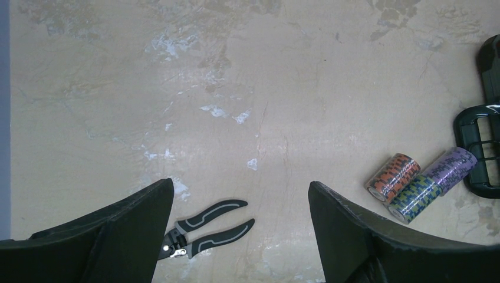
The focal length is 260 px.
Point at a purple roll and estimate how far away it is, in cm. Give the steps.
Pixel: (452, 167)
Edge pixels: (435, 182), (469, 152)
Size in pixels = sqrt((469 - 435)^2 + (182 - 152)^2) = 45 px
Actual size: about 6.6 cm
Depth = focal length * actual size / size in pixels = 260 * 6.6 / 45 = 38.1 cm
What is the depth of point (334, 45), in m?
0.389
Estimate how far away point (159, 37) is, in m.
0.371
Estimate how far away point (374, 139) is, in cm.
38.7
